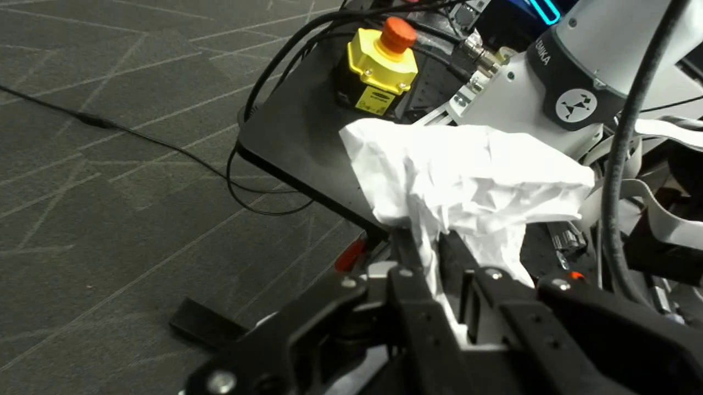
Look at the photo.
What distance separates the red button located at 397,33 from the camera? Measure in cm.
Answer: 43.7 centimeters
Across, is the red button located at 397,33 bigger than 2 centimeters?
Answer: yes
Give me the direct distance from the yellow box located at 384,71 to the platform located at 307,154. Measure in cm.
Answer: 13.4 centimeters
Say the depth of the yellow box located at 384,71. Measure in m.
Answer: 0.455 meters
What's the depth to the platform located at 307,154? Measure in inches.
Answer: 16.4 inches
